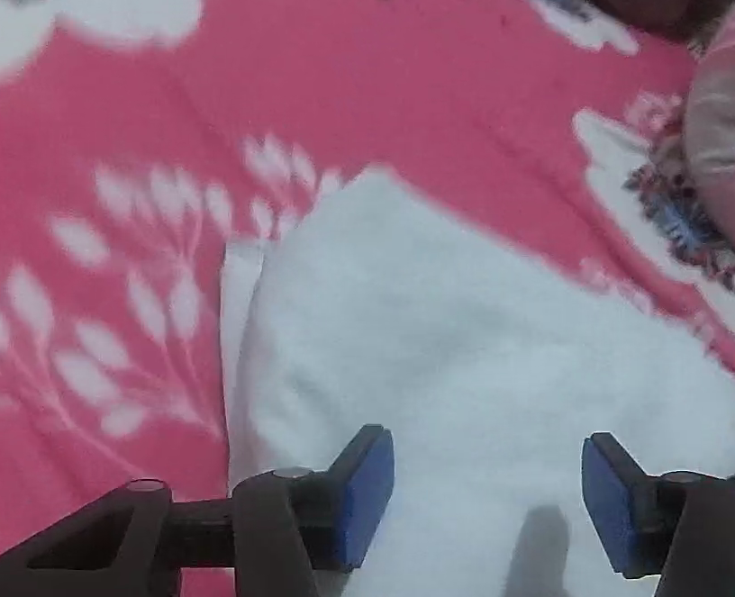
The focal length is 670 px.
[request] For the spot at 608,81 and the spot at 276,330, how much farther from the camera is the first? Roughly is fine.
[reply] 414 millimeters
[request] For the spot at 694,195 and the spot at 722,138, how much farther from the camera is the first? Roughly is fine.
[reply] 69 millimeters
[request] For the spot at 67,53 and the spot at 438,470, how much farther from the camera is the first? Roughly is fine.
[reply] 95 millimeters
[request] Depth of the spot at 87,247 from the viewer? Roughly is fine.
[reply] 205 millimeters
